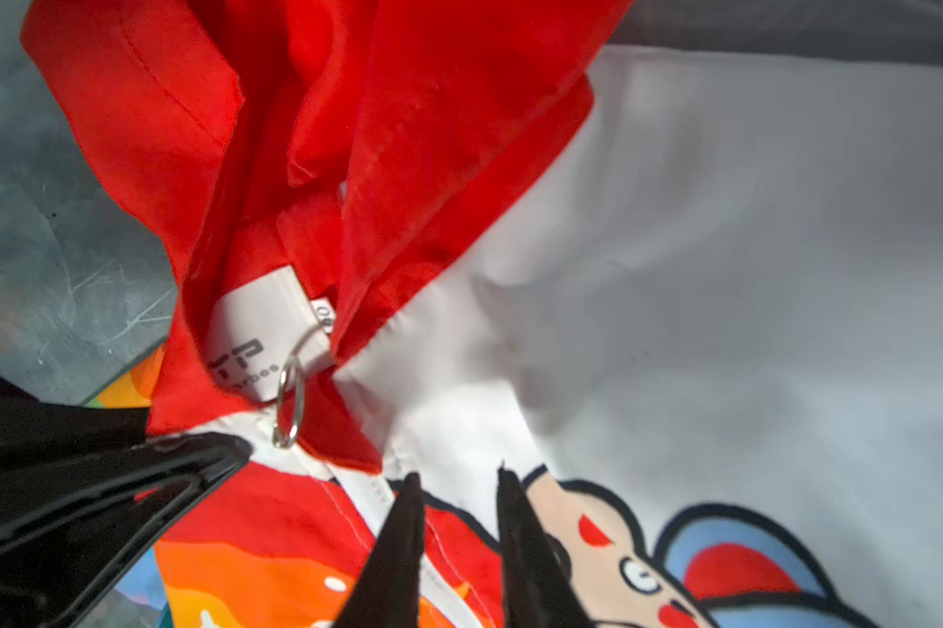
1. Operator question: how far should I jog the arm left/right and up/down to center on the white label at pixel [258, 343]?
I'd say 4.9 centimeters left and 2.4 centimeters up.
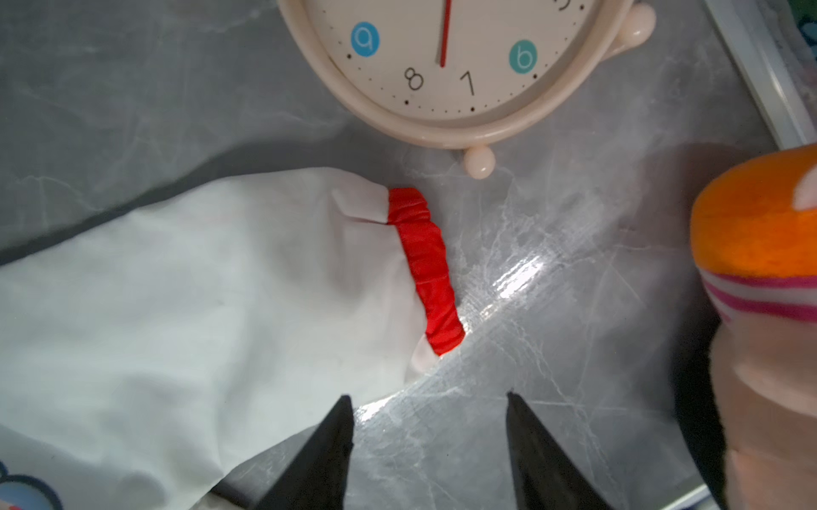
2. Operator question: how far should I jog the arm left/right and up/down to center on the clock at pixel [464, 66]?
I'd say 1.7 centimeters right and 9.7 centimeters up.
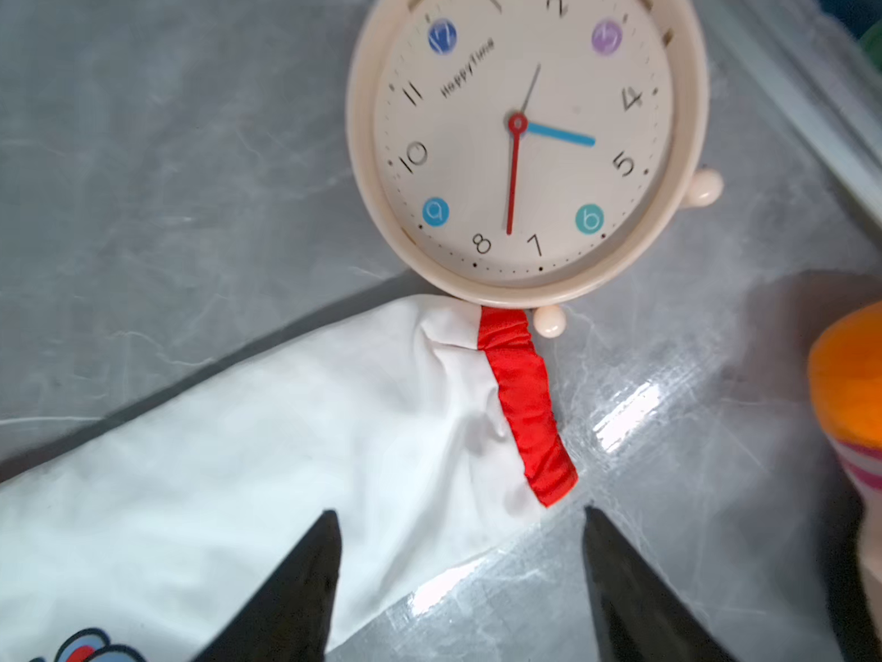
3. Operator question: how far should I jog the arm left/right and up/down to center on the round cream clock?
I'd say 2.8 centimeters right and 7.9 centimeters up.
